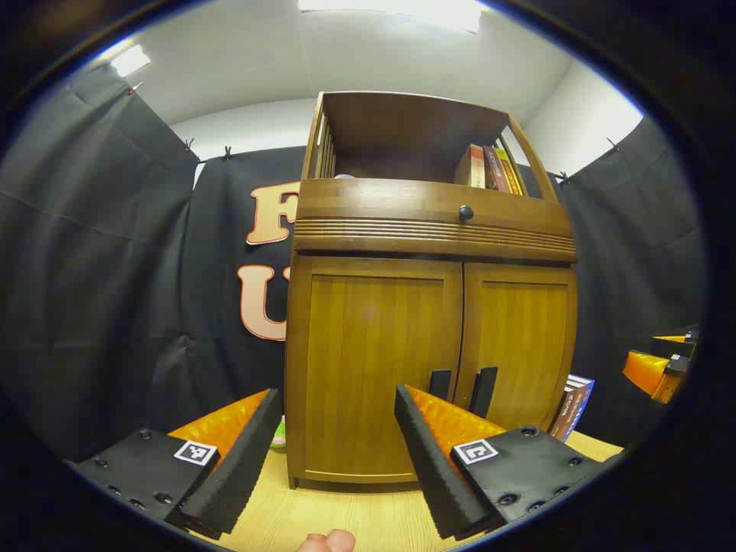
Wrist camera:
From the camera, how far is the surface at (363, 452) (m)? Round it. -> approx. 0.33m
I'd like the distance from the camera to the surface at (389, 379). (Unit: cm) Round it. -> approx. 35cm
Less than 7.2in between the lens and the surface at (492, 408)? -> no
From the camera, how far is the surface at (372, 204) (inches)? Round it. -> approx. 15in
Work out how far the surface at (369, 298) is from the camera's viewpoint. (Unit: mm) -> approx. 370mm
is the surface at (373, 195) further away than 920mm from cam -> no
